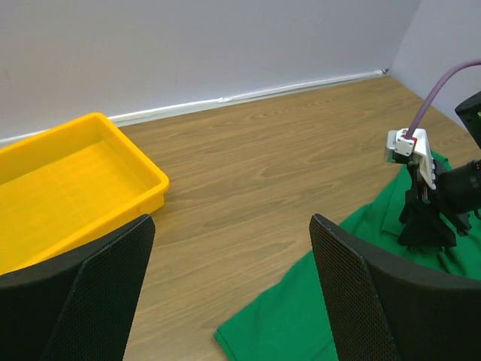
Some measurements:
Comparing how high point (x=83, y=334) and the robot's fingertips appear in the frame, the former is lower.
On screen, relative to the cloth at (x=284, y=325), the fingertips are higher.
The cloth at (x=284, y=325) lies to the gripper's right.
